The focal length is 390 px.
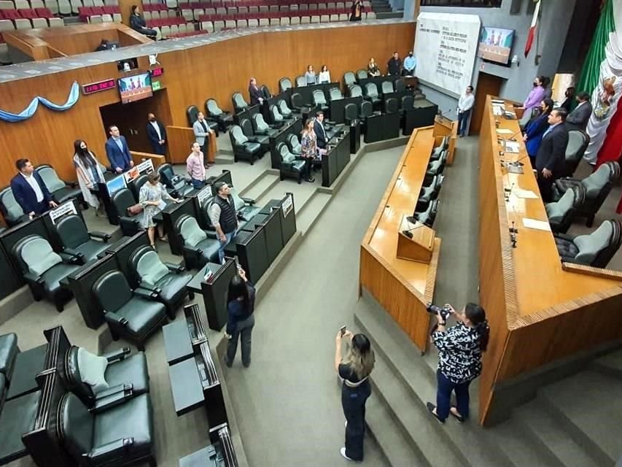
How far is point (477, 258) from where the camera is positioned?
523 centimetres

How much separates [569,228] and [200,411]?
15.4 feet

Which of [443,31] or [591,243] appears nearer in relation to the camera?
[591,243]

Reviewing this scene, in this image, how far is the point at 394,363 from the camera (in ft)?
12.9

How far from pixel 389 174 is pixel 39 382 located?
301 inches

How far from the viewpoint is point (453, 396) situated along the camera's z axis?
11.3 feet

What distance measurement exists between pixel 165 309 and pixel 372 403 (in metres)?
2.46

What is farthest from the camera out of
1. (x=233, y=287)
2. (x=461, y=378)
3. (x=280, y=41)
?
(x=280, y=41)

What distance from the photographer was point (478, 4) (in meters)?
10.6

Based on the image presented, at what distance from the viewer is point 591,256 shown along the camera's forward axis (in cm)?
371

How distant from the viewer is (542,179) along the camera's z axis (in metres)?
5.40

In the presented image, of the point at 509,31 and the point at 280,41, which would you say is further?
the point at 280,41

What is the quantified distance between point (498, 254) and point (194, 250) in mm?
3575

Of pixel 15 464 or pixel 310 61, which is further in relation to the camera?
pixel 310 61

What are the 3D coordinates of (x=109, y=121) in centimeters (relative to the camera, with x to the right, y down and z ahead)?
(-467, -260, 909)

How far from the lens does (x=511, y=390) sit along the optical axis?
9.78ft

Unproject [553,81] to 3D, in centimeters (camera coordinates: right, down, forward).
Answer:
(508, -318, 824)

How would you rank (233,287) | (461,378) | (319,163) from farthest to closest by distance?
(319,163)
(233,287)
(461,378)

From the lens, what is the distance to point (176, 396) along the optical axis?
125 inches

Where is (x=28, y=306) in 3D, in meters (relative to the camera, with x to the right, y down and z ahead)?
(-3.38, 0.87, 4.68)

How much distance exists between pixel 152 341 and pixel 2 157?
11.9 ft

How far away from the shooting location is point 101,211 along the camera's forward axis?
6354 mm

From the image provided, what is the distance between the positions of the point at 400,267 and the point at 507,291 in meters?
1.37
